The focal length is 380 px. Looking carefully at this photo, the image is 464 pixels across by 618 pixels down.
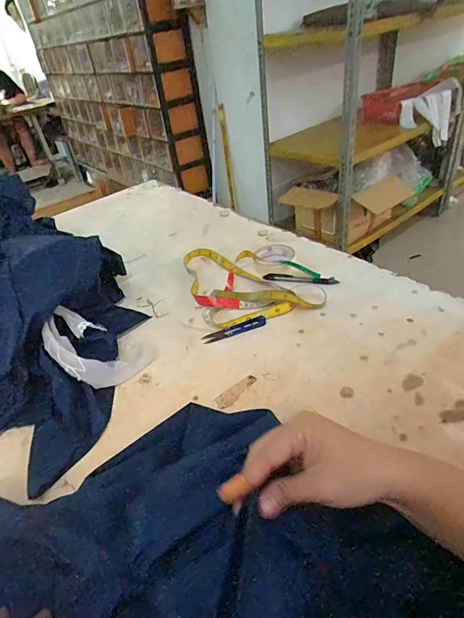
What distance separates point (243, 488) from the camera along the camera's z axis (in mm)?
261

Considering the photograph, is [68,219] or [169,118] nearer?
[68,219]

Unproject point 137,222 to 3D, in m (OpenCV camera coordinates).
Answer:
(-0.254, -0.234, 1.035)

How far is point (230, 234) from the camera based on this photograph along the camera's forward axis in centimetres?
88.6

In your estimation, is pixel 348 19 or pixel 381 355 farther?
pixel 348 19

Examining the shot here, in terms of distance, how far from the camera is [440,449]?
1.365 feet

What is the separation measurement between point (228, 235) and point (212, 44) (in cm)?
150.1

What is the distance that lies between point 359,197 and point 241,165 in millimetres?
657

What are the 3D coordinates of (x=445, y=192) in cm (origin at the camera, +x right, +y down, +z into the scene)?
(124.6, -68.1, 224.2)

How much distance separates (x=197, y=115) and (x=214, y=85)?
200 mm

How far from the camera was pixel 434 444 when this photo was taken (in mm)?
422

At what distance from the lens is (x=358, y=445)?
0.916ft

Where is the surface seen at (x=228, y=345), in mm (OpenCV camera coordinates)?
(-5, 56, 594)

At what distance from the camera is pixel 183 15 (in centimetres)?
180.6

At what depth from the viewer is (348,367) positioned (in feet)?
1.705

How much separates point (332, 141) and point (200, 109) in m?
0.915

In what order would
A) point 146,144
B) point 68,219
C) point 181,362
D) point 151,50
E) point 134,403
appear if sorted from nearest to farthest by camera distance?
1. point 134,403
2. point 181,362
3. point 68,219
4. point 151,50
5. point 146,144

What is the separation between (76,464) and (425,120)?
2.081 metres

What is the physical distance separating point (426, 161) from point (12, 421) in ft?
7.415

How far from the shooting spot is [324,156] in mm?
1642

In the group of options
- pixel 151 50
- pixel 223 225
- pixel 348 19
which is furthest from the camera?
pixel 151 50

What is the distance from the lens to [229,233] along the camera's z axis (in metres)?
0.893

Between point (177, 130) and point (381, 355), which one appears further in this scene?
point (177, 130)
